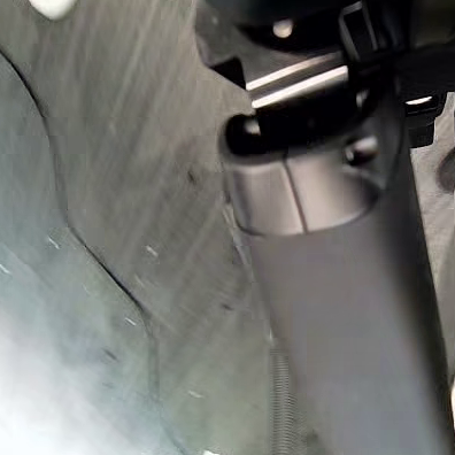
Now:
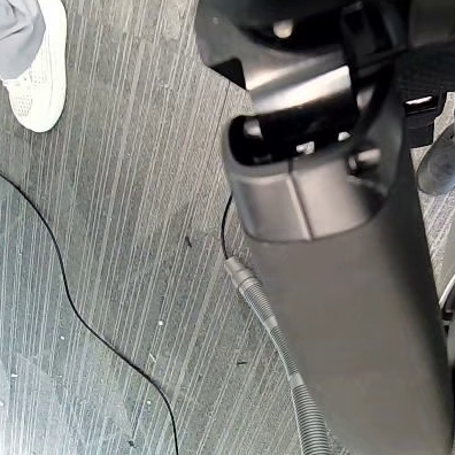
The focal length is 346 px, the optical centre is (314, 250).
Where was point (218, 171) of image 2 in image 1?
hidden
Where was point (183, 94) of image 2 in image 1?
hidden
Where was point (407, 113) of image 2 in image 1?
on the gripper
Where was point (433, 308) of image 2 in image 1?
on the gripper
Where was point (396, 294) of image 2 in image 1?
on the gripper
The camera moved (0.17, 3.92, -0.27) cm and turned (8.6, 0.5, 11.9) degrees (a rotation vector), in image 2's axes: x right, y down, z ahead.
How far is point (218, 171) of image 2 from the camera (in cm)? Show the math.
In image 1: hidden, so can't triangulate
Depth ≈ 66.1 cm
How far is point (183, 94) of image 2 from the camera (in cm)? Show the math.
In image 1: hidden, so can't triangulate
Depth ≈ 64.1 cm
